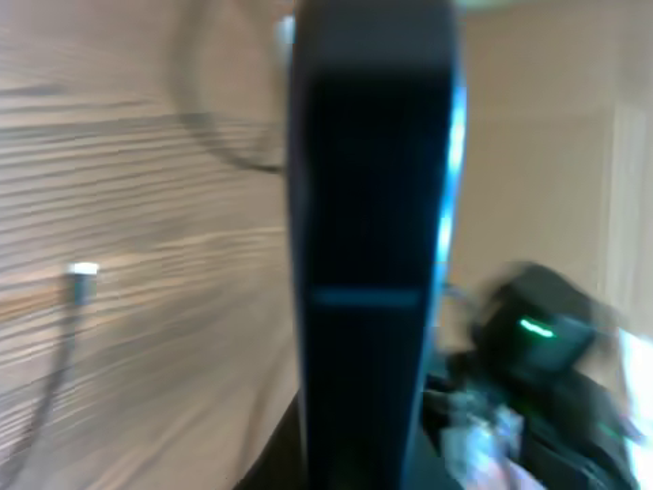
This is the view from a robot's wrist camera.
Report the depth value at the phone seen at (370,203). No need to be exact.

approx. 0.04 metres

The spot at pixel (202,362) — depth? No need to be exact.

approx. 0.43 metres

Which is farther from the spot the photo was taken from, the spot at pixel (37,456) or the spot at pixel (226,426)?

the spot at pixel (226,426)

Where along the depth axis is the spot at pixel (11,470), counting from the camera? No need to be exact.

approx. 0.28 metres

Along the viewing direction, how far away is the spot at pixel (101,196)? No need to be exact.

approx. 0.33 metres

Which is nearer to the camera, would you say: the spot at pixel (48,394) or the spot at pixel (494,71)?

the spot at pixel (48,394)

